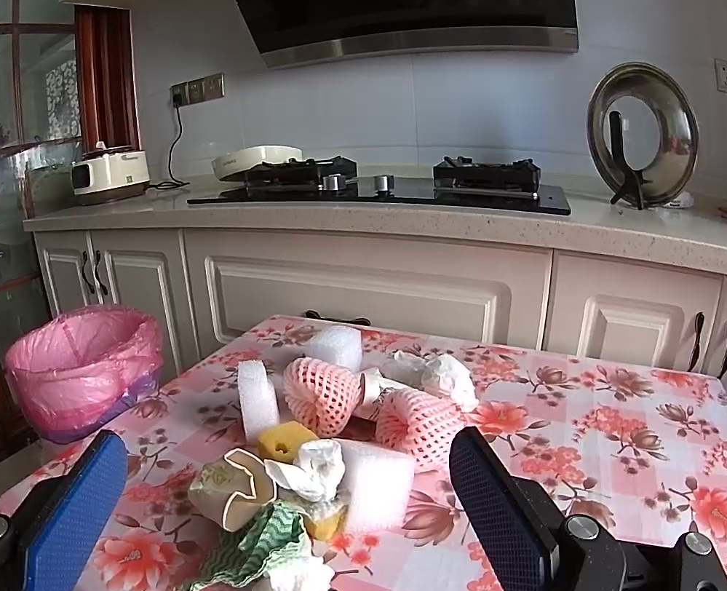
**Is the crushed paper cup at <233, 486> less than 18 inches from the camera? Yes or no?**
Yes.

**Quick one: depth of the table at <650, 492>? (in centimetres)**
Around 36.0 centimetres.

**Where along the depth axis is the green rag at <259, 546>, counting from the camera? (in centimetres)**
Estimated at 25.8 centimetres.

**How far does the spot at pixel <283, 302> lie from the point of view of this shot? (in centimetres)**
87.3 centimetres or so.

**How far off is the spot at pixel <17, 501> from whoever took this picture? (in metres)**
About 0.332 metres from the camera.

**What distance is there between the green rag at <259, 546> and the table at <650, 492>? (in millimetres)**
About 384 millimetres apart.

